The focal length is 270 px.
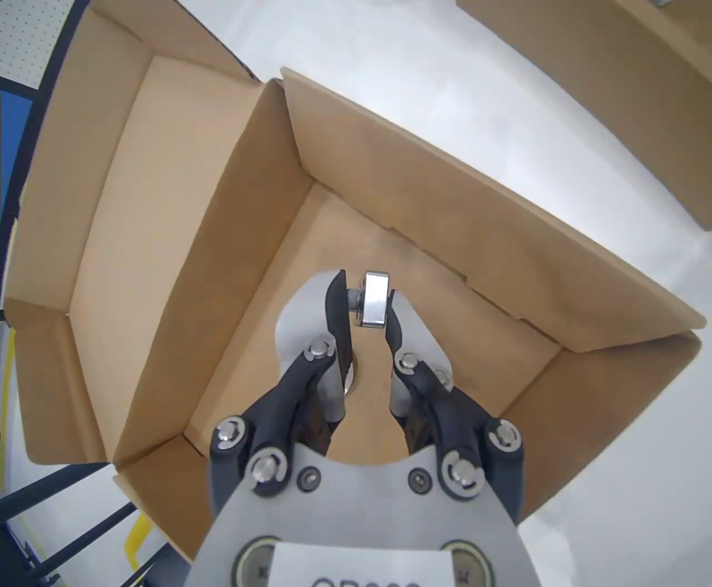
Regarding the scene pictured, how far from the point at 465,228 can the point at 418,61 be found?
128mm

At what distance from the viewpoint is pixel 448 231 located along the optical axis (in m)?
0.14

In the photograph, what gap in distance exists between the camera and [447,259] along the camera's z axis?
0.17 metres

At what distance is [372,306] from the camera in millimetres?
122

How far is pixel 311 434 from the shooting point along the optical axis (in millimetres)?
83

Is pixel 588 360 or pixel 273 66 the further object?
pixel 273 66

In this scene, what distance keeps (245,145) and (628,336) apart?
208 mm

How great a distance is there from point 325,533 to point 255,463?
2.1 cm

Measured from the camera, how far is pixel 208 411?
0.819 ft

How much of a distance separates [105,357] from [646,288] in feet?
1.13

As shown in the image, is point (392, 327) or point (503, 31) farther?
point (503, 31)

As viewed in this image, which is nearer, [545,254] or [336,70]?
[545,254]

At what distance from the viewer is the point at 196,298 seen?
0.18 meters

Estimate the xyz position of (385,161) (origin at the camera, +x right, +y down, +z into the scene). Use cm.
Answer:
(1.5, -6.5, 12.8)

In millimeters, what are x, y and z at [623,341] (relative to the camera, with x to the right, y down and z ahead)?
(123, 21, 114)

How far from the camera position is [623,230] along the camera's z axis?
5.67 inches

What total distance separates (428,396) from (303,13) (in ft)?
0.91

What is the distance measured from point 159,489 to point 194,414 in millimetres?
64

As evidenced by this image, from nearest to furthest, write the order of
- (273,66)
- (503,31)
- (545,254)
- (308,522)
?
(308,522), (545,254), (503,31), (273,66)

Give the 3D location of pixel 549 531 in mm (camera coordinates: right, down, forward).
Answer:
(140, 170, 175)

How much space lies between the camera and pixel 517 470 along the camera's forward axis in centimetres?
6.4

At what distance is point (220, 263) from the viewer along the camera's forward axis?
0.18 meters

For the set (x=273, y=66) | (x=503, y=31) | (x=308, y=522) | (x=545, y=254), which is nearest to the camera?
(x=308, y=522)
